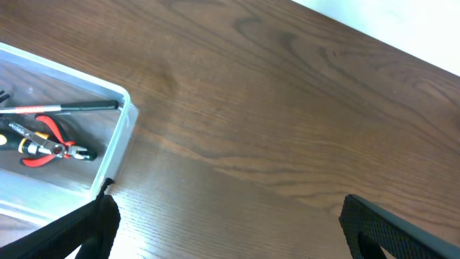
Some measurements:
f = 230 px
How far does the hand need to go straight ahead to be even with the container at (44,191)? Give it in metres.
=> 0.216 metres
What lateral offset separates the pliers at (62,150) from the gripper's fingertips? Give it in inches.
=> Left 9.6 inches
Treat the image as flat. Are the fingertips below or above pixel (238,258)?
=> Above
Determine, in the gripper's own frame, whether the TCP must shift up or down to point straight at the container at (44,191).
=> Down
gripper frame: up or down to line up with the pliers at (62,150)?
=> Down
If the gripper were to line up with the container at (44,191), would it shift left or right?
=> Left
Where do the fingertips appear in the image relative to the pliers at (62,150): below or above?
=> Below
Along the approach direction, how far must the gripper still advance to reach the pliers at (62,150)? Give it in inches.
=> 8.8 inches
